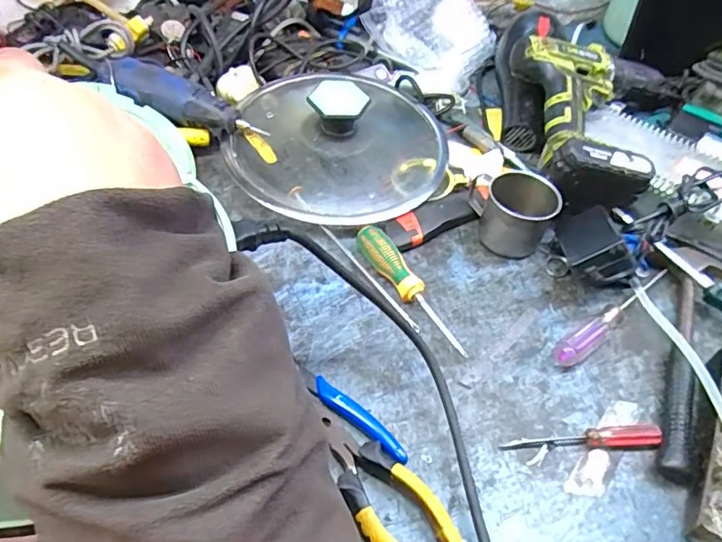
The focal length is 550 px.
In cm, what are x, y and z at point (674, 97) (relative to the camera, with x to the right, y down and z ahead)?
(41.4, -22.9, 72.9)

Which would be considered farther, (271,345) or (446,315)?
(446,315)

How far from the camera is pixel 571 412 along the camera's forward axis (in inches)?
17.52

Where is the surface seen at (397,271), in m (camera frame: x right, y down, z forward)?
(0.033, 0.000, 0.509)

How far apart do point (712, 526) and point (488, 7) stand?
766 mm

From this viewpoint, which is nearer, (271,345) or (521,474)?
(271,345)

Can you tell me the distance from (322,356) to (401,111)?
364 millimetres

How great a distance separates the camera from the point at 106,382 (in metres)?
0.185

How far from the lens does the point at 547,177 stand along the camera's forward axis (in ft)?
1.830

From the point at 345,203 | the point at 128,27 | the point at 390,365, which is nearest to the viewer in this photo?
the point at 390,365

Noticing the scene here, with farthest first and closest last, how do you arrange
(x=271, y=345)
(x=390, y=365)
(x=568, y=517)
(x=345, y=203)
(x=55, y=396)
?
1. (x=345, y=203)
2. (x=390, y=365)
3. (x=568, y=517)
4. (x=271, y=345)
5. (x=55, y=396)

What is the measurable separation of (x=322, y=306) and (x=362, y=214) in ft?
0.382

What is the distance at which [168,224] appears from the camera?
0.213 meters

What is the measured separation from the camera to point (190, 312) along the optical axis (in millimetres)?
195

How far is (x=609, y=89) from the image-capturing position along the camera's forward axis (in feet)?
2.134

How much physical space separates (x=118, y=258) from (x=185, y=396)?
0.052 metres

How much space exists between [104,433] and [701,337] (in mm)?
514

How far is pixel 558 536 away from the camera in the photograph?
37.8 centimetres

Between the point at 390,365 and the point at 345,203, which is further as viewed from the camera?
the point at 345,203

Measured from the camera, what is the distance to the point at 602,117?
66.2 cm

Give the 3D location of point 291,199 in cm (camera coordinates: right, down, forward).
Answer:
(-7.1, -7.2, 56.0)

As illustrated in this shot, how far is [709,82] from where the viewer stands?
678 millimetres

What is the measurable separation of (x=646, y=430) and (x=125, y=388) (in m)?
0.393
